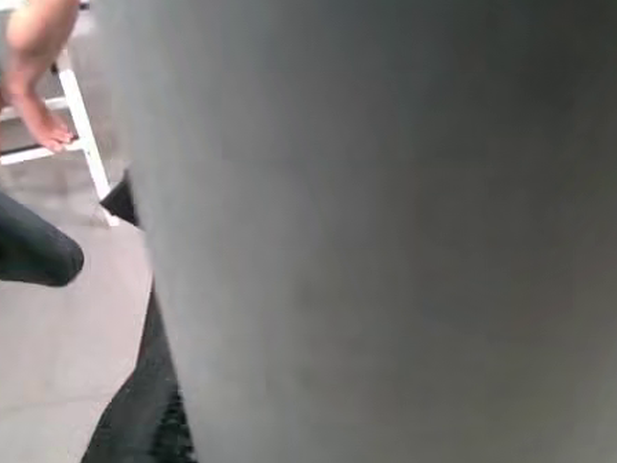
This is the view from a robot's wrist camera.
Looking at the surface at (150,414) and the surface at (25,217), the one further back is the surface at (25,217).
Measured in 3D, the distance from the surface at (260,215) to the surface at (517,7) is 0.025 metres.
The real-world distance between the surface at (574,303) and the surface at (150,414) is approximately 0.048 metres.
